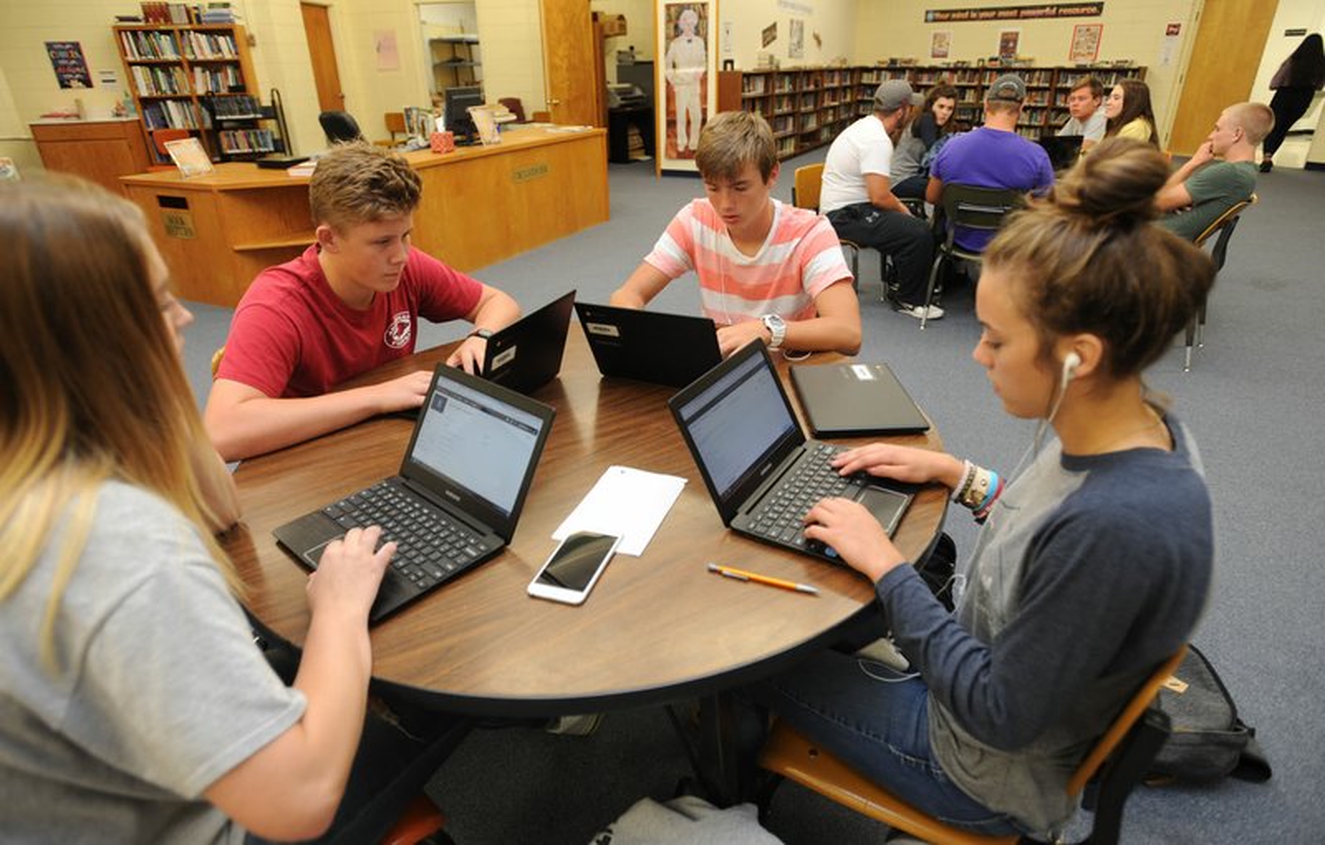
1. Camera-to-boy wearing baseball cap @ (876, 197) range (centimeters)?
398
2. Is the laptop keyboard @ (413, 534) more distant from the camera than 200 cm? (yes/no)
no
3. Is pixel (731, 151) nearer the camera than the black laptop @ (439, 491), or is it the reverse?
black laptop @ (439, 491)
4. need distance the black laptop @ (439, 491) to the backpack on floor @ (1204, 729)
Measure in centimeters.
144
5. Please verify whether the lens is less than 100 cm from the backpack on floor @ (1204, 729). (yes/no)
no
6. What's the camera's distance to the dark laptop lid @ (737, 426) (centimeters)?
127
7. nearer the camera? pixel (729, 144) or pixel (1100, 612)
pixel (1100, 612)
8. I want to know how far pixel (1054, 630) is from the camera. Measure in centimeters.
92
